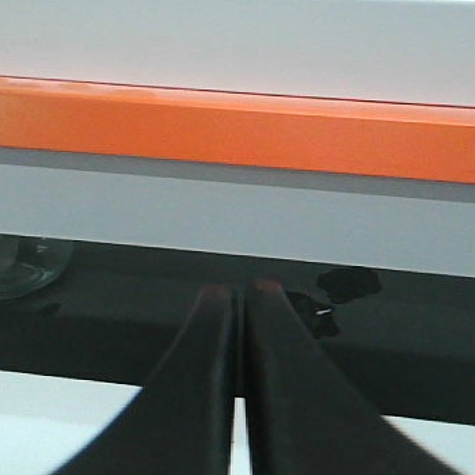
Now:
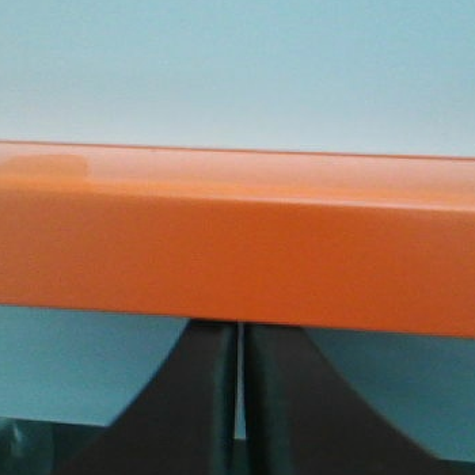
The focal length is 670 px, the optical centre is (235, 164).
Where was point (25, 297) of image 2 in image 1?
[130, 136]
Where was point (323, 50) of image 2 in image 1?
[273, 30]
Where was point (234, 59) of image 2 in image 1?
[231, 32]
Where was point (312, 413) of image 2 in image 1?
on the gripper
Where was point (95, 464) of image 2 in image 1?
on the gripper
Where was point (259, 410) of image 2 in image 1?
on the gripper
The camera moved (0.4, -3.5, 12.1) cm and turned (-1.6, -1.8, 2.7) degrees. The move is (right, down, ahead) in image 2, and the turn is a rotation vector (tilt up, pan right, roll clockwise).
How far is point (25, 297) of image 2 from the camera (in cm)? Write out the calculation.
Same point in image 1: (130, 136)
Lens distortion: small
Without the rotation = (130, 136) rotated by (1.6, 1.8, -2.7) degrees = (150, 122)
Shift in y = 122 - 297 = -175 px
Pixels from centre = 122 - 164 = -42 px
Depth = (focal length × move down - pixels from centre × move ahead) / shift = (670 × (-3.5) - (-42) × 12.1) / (-175) = (-2345 - (-508.2)) / (-175) = -1836.8 / (-175) = 10.5 cm
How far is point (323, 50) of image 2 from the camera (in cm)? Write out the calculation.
Same point in image 1: (273, 30)
Lens distortion: small
Without the rotation = (273, 30) rotated by (1.6, 1.8, -2.7) degrees = (288, 8)
Shift in y = 8 - 50 = -42 px
Pixels from centre = 8 - 164 = -156 px
Depth = (focal length × move down - pixels from centre × move ahead) / shift = (670 × (-3.5) - (-156) × 12.1) / (-42) = (-2345 - (-1887.6)) / (-42) = -457.4 / (-42) = 10.9 cm
